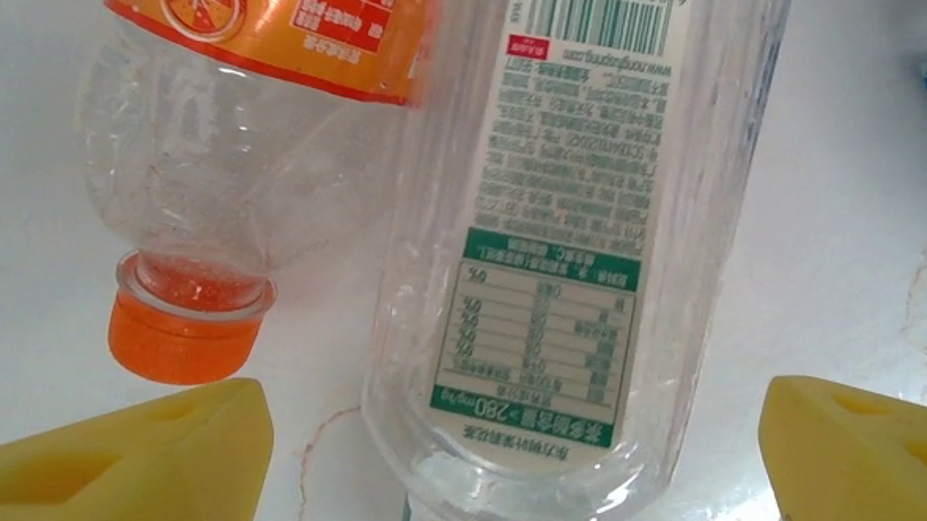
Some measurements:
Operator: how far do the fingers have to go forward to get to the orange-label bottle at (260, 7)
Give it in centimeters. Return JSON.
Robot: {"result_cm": 2.8}
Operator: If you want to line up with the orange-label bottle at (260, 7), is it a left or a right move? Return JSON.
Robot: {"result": "left"}
